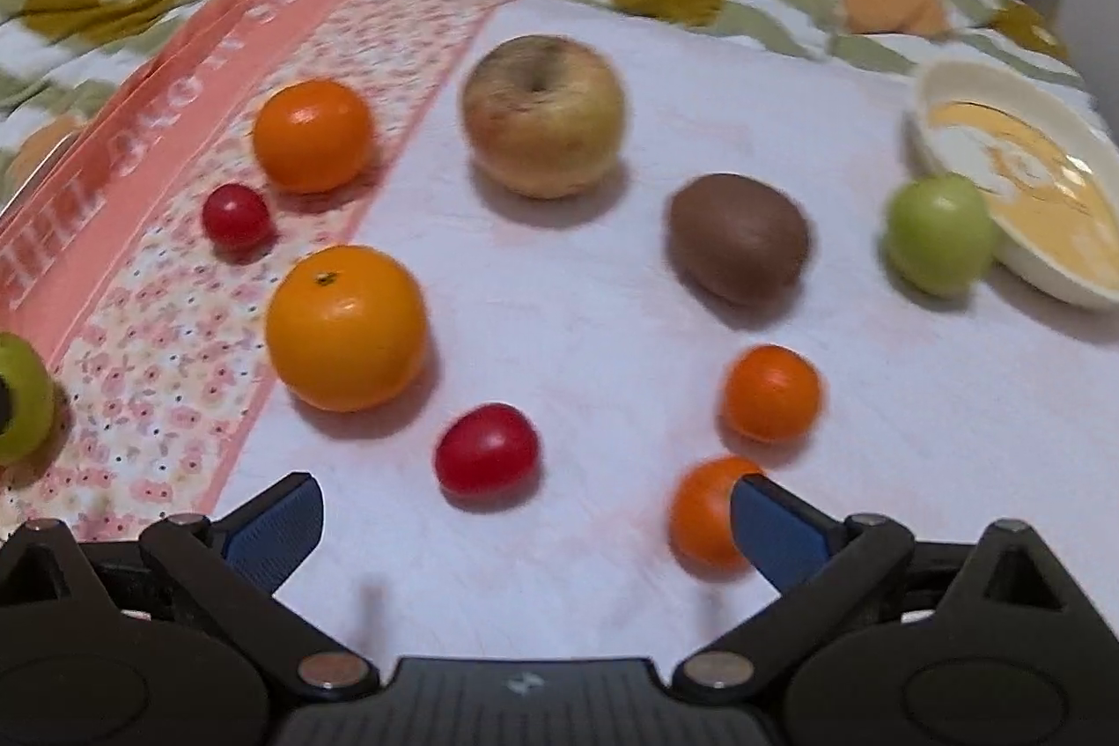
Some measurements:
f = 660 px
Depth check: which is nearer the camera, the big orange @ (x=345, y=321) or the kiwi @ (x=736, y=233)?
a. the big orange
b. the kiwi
a

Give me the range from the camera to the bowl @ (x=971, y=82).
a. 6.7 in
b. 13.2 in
b

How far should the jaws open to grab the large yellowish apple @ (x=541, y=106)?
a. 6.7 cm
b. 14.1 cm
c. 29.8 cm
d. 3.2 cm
a

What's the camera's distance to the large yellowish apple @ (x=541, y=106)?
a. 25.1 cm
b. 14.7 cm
a

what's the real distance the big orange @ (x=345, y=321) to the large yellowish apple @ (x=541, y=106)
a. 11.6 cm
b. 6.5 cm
a

